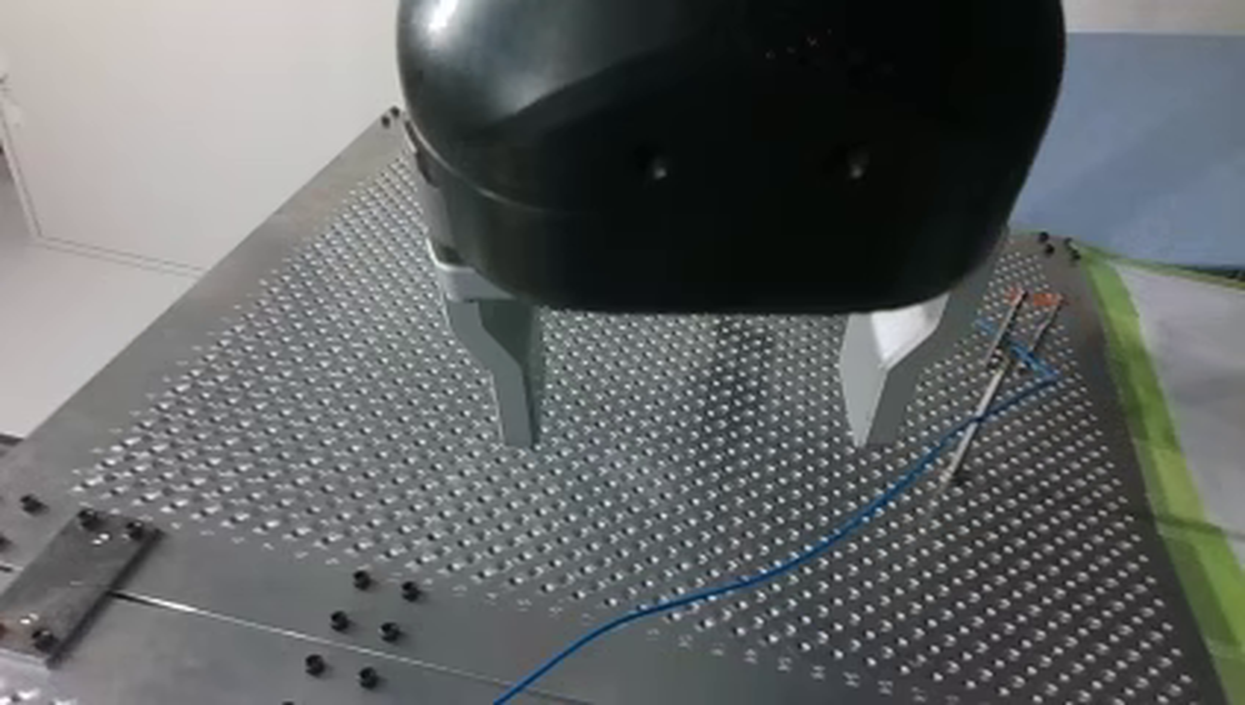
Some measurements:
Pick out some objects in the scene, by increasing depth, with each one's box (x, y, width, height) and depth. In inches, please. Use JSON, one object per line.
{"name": "metal plate", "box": [0, 508, 159, 156], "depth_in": 19.2}
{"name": "metal plate", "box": [3, 129, 1219, 576], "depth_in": 24.6}
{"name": "green tape", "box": [1084, 250, 161, 455], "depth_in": 25.4}

